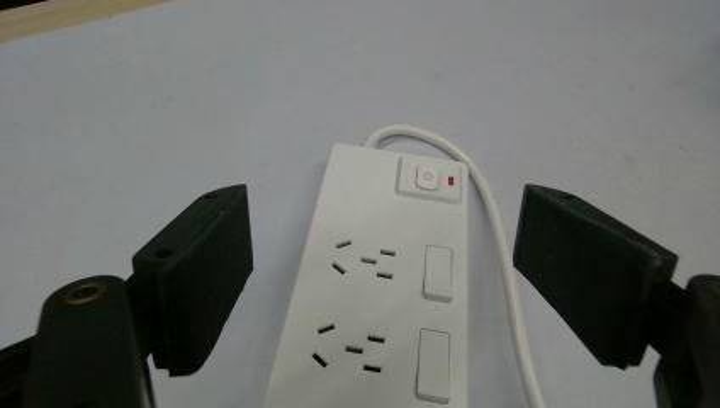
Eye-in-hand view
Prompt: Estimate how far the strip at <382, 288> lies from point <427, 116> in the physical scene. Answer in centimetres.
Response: roughly 15.5 centimetres

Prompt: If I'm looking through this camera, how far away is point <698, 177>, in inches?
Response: The camera is 10.4 inches from point <698, 177>.

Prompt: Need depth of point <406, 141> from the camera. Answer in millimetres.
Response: It's 269 millimetres away.

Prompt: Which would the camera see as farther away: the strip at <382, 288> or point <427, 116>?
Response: Point <427, 116> is further away.

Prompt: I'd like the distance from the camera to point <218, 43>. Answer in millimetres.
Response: Roughly 327 millimetres.

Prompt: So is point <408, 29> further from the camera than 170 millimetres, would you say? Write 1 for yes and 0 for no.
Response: 1

